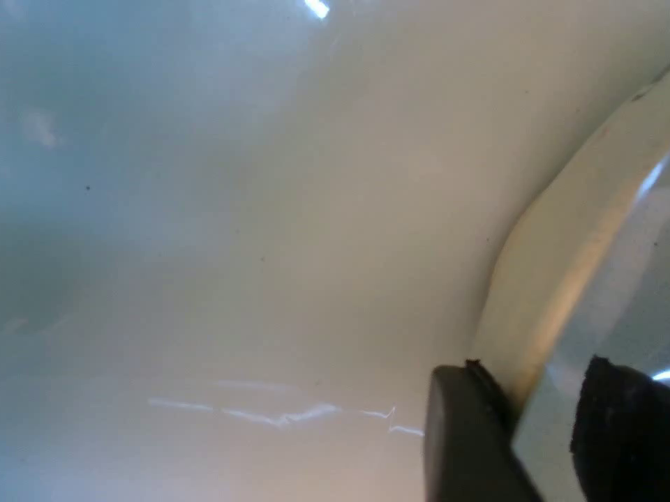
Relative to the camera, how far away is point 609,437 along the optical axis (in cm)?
10.9

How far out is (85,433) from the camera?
16.5cm

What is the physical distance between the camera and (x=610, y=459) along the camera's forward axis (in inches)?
4.30

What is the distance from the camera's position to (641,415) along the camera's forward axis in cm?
10.3

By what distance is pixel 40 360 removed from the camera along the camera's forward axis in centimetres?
15.5

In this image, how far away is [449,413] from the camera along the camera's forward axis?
3.86 inches

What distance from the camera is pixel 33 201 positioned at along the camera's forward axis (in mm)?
143

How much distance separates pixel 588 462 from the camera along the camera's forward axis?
116 mm

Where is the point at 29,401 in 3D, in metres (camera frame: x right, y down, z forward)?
(-0.078, 0.039, 0.157)

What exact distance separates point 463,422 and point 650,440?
0.03 metres

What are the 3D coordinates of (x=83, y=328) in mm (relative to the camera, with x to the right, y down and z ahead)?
(-64, 20, 156)

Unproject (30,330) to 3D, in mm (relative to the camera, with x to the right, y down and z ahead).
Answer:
(-75, 19, 151)

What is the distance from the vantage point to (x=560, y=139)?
0.19 meters
